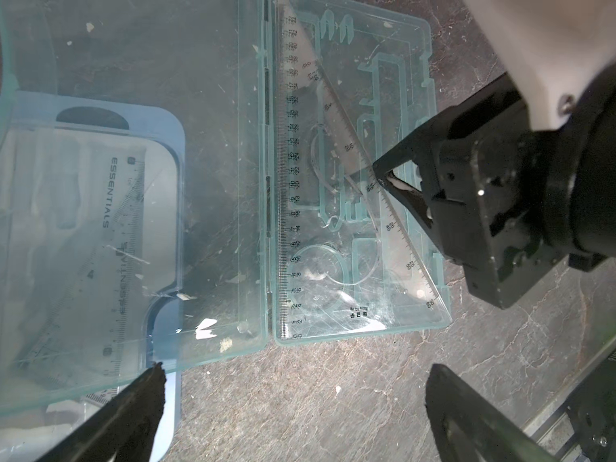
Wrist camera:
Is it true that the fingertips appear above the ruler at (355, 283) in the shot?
no

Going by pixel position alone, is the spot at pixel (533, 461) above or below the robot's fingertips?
below

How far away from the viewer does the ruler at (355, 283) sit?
0.213m

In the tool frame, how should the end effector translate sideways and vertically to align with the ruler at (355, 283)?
right: 0.046m; down: 0.042m

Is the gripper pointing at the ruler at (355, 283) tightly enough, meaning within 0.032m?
no

